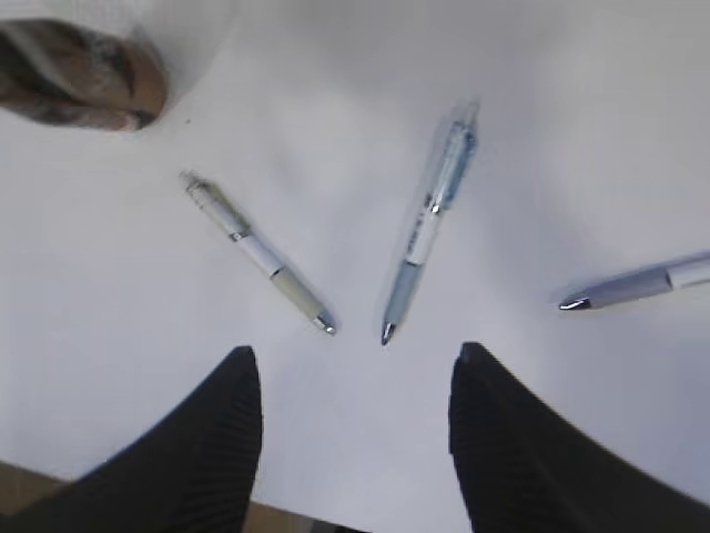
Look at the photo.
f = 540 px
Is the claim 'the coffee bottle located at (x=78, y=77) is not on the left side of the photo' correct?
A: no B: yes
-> A
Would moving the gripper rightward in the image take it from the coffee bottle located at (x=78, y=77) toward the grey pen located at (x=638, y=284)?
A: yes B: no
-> A
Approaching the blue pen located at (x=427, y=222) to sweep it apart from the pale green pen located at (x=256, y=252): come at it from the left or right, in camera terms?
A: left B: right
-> A
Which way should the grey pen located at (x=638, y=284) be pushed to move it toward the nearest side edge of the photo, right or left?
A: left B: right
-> B
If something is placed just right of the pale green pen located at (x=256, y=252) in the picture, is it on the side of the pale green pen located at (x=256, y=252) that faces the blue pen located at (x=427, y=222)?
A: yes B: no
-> A
